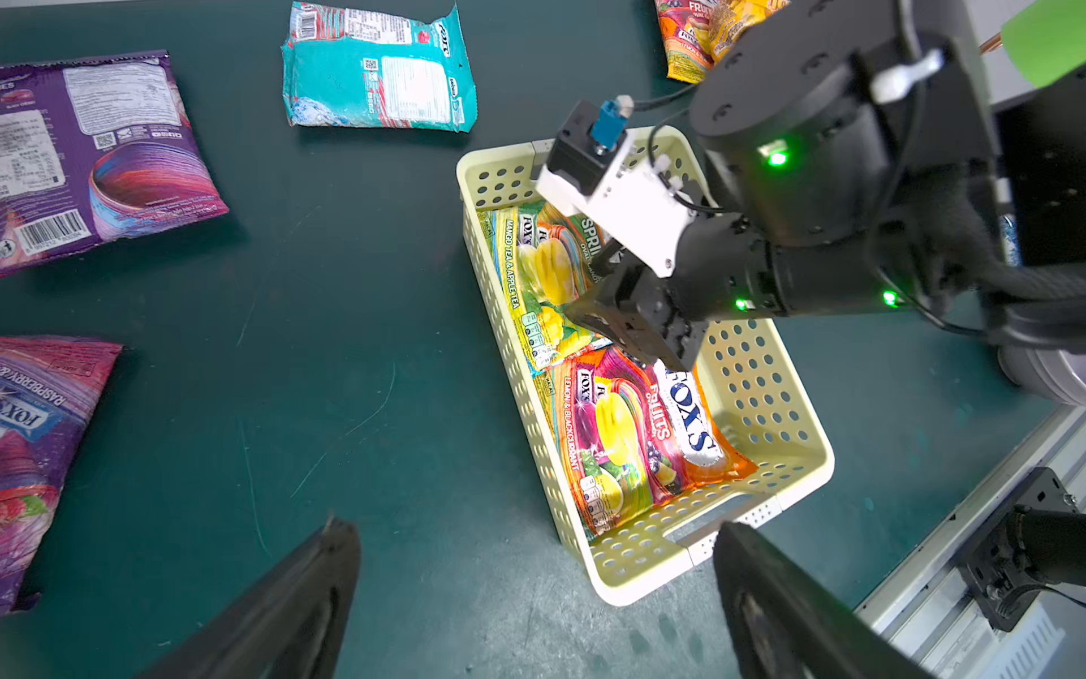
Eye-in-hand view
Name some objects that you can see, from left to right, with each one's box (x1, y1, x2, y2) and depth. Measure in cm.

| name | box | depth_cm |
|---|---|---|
| teal snack package | [282, 2, 477, 132] | 34.1 |
| colorful candy bag | [657, 0, 716, 83] | 45.3 |

